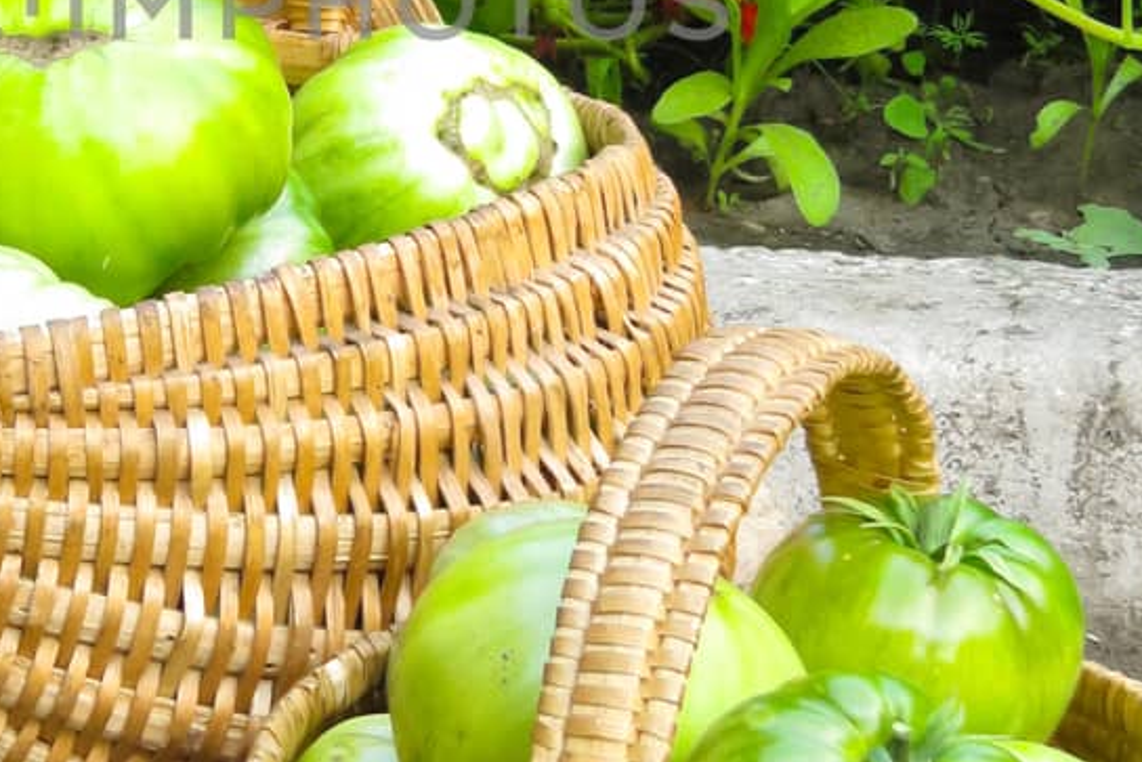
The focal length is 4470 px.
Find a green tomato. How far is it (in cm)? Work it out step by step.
Location: (504, 681)
Endpoints: (387, 702), (792, 651)
Size in the image = √((792 − 387)² + (702 − 651)²) = 408 px
Physical size ≈ 9.6 cm
Depth = focal length × physical size ÷ size in the image = 4470 × 9.6 ÷ 408 = 105.2 cm
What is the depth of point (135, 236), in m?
1.18
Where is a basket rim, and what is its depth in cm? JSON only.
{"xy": [118, 328], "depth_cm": 111.2}
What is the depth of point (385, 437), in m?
1.15
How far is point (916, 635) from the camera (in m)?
1.08
